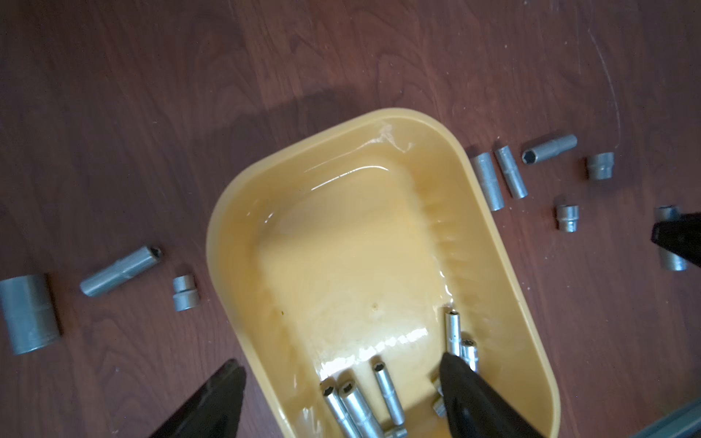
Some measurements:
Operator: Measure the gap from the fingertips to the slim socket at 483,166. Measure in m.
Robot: 0.199 m
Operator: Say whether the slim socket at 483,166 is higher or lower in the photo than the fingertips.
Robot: Higher
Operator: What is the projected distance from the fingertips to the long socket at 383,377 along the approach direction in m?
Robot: 0.063 m
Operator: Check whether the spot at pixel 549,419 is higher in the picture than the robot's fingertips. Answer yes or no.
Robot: No
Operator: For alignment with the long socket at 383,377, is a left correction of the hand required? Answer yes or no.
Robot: No
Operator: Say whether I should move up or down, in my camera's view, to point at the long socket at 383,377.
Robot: Down
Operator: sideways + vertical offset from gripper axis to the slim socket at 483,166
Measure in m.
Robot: 0.122 m to the right / 0.032 m up
